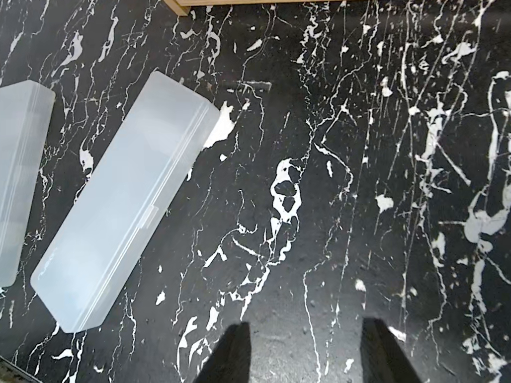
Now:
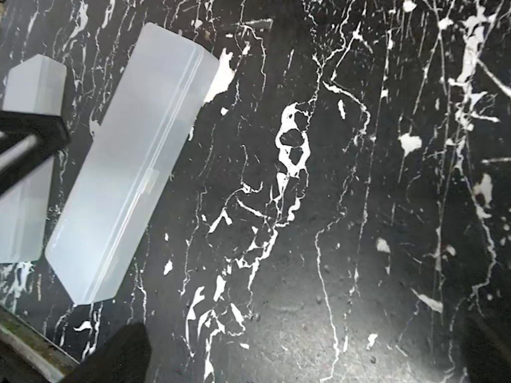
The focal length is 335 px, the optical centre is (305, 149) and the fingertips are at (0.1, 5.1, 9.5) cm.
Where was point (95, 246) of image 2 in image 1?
[90, 275]
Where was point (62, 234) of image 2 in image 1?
[52, 261]
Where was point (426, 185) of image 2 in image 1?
[396, 237]
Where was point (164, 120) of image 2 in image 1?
[169, 162]
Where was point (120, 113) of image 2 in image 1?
[123, 150]
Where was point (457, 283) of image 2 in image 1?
[417, 318]
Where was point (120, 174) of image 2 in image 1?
[120, 208]
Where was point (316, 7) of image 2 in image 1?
[310, 79]
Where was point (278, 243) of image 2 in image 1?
[269, 279]
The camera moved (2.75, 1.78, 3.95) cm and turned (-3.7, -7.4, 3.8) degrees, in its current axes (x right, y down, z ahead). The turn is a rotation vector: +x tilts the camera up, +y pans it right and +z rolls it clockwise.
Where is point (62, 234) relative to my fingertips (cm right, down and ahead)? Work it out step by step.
Match in image 1: (52, 261)
Lens distortion: small
Without the rotation = (52, 261) rotated by (3.7, 7.4, -3.8) degrees = (124, 243)
Disparity in x = 124 - 62 = 62 px
Pixels from centre = 124 - 305 = -181 px
Depth = (focal length × move right - pixels from centre × move ahead) / disparity = (335 × 2.75 - (-181) × 3.95) / 62 = (921.25 - (-714.95)) / 62 = 1636.2 / 62 = 26.4 cm
Right of the camera ≈ -19.1 cm
Down from the camera ≈ 6.2 cm
Offset = (right, down, depth) - fingertips = (-19.1, 6.2, 26.4) - (0.1, 5.1, 9.5) = (-19.2, 1.1, 16.9) cm
If I closed now, would that point be between the fingertips? no
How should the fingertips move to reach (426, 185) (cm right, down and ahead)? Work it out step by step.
Match in image 1: (396, 237)
Lens distortion: small, but non-square pixels can throw off triangulation
Depth by eye ≈ 17.0 cm
Right of the camera = (x - centre x) × depth / focal length = (426 - 305) × 17.0 / 335 = 6.1 cm
Down from the camera = (y - centre y) × depth / focal length = (185 - 149) × 17.0 / 335 = 1.8 cm
Offset = (right, down, depth) - fingertips = (6.1, 1.8, 17.0) - (0.1, 5.1, 9.5) = (6.0, -3.3, 7.5) cm
If I closed now, would that point be between the fingertips? no
